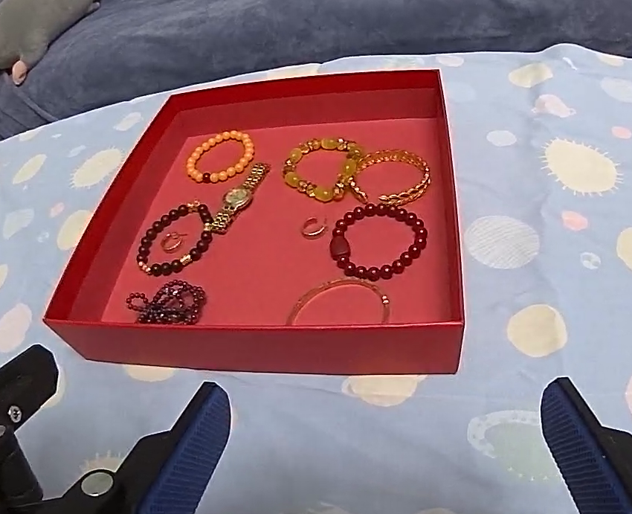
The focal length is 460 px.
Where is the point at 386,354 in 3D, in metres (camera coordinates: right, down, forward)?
(0.033, 0.047, 0.218)

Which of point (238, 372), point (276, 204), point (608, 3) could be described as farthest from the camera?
point (608, 3)

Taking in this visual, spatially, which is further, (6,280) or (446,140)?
(6,280)

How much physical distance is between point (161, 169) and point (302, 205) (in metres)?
0.143

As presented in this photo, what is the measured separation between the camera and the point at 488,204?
30.1 centimetres

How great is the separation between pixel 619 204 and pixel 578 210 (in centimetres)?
3.6

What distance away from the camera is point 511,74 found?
41.3 cm

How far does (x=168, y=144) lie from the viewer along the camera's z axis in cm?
39.6

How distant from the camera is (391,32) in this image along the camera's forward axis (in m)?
0.810

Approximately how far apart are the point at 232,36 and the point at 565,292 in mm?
821

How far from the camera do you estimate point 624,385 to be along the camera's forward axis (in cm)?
19.7

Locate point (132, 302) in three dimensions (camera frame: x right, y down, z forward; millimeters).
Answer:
(-129, 31, 305)

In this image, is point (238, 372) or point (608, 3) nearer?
point (238, 372)

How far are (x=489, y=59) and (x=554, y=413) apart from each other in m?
0.449

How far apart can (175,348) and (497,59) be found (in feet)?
1.392

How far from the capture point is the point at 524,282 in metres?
0.254

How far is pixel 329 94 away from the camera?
376 millimetres

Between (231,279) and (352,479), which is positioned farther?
(231,279)

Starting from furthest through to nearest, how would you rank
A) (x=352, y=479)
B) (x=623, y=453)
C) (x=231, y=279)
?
(x=231, y=279) → (x=352, y=479) → (x=623, y=453)

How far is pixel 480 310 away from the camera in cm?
24.9

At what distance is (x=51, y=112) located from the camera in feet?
3.064

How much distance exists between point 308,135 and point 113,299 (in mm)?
209

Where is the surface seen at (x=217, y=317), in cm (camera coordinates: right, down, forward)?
(-6.2, 3.7, 28.2)
